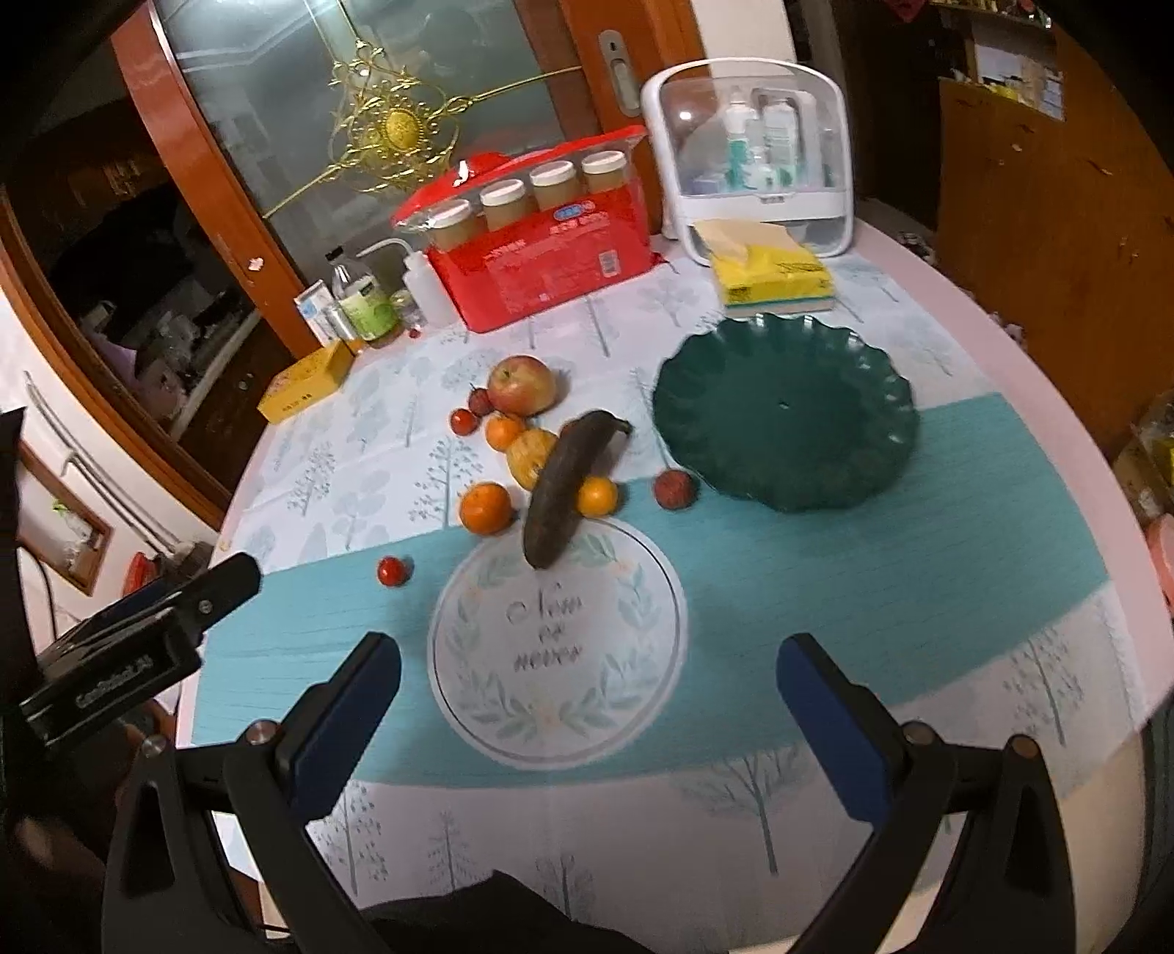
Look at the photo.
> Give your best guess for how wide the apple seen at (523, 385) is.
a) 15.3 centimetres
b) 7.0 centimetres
b
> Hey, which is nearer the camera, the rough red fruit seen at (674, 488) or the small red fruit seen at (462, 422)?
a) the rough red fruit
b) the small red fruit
a
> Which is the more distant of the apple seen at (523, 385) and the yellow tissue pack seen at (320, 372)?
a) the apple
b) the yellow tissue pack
b
